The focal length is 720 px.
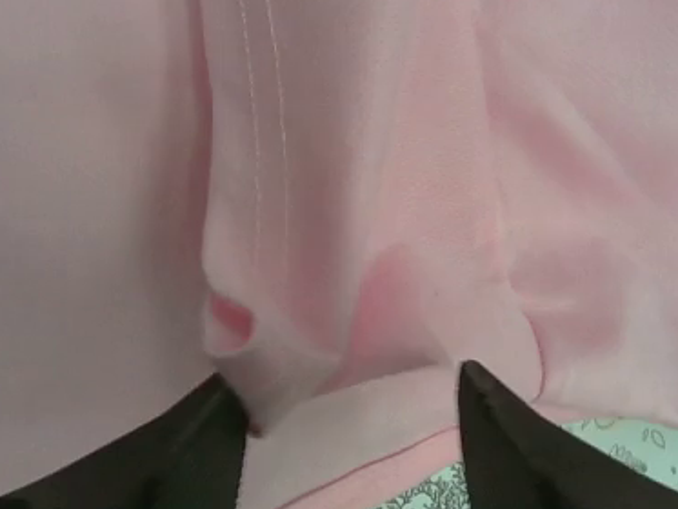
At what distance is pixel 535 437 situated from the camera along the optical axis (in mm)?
99

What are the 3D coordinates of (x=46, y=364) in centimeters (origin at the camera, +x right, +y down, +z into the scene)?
(-7.3, 2.8, 17.9)

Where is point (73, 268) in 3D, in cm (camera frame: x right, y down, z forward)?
(-6.4, 0.3, 17.5)

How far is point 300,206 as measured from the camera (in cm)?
15.5

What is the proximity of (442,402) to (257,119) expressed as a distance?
10.2 cm

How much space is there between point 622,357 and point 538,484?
14.0 centimetres

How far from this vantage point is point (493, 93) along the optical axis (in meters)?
0.18

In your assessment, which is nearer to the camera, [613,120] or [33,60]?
[33,60]

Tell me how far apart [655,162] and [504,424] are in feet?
0.42

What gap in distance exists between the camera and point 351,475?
20.2cm

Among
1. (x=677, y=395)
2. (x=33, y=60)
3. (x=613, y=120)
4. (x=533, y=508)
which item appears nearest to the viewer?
(x=533, y=508)

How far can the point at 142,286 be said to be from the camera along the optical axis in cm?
18.1

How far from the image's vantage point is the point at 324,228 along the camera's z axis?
0.506 ft

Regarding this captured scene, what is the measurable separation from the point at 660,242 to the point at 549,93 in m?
0.06

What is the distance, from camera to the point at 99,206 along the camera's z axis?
173mm

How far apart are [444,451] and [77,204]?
12.5 centimetres

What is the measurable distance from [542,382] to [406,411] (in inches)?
1.59

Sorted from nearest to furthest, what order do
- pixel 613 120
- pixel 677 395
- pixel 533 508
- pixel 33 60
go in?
pixel 533 508, pixel 33 60, pixel 613 120, pixel 677 395

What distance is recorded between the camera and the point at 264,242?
6.15 inches

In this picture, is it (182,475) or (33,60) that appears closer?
(182,475)

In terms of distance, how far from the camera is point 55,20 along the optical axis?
161 millimetres

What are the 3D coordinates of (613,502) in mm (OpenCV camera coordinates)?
(30, 27, 75)

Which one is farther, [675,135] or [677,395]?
[677,395]
